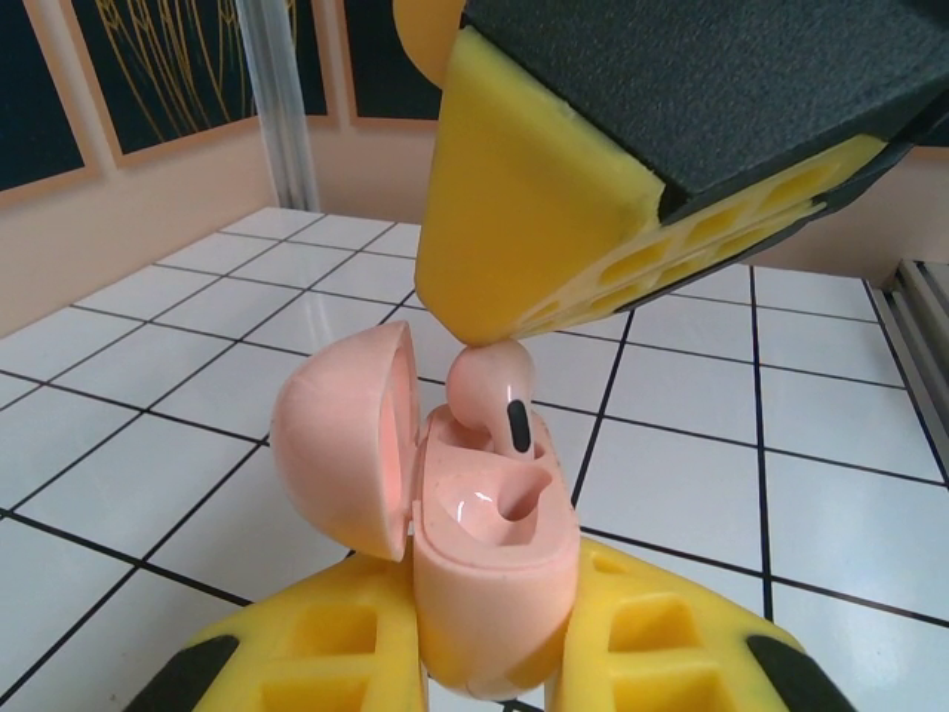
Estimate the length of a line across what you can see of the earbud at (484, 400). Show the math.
True span: about 1.2 cm
Opposite edges: (448, 400), (530, 400)
Span in the image = 530 - 448 = 82 px
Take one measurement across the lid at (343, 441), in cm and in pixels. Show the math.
True span: about 2.6 cm
Opposite edges: (337, 541), (351, 335)
Span in the image = sqrt((351 - 337)^2 + (541 - 335)^2) = 206 px
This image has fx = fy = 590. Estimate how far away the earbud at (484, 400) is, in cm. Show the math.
Distance = focal length * true span / span in the image = 590 * 1.2 / 82 = 8.6 cm
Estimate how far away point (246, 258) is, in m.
0.632
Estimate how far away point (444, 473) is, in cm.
7.8
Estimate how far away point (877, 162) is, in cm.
9.2
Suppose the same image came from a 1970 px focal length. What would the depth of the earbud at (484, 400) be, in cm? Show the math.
Distance = focal length * true span / span in the image = 1970 * 1.2 / 82 = 28.8 cm
